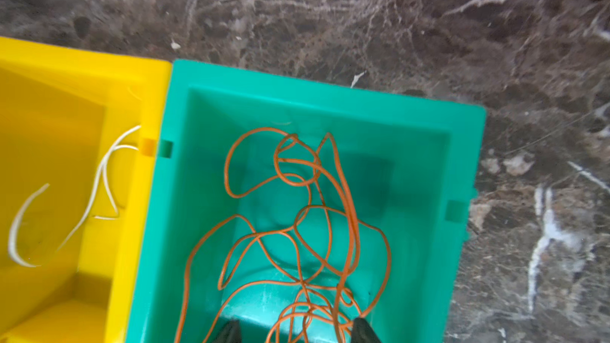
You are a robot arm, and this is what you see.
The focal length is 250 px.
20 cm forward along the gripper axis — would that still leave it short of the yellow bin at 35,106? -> No.
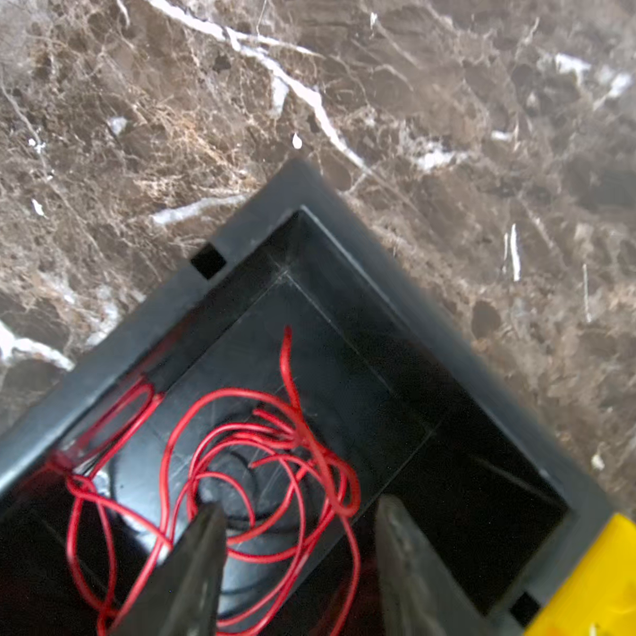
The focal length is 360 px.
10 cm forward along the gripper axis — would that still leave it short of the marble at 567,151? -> Yes.
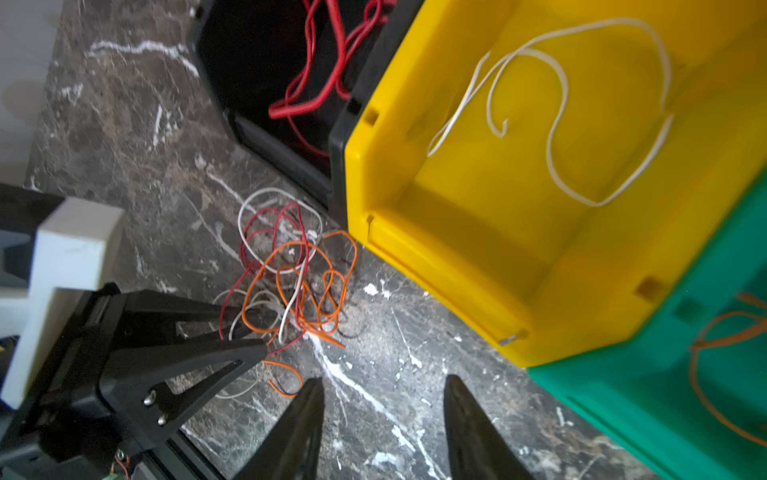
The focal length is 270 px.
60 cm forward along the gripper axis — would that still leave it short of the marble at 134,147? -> No.
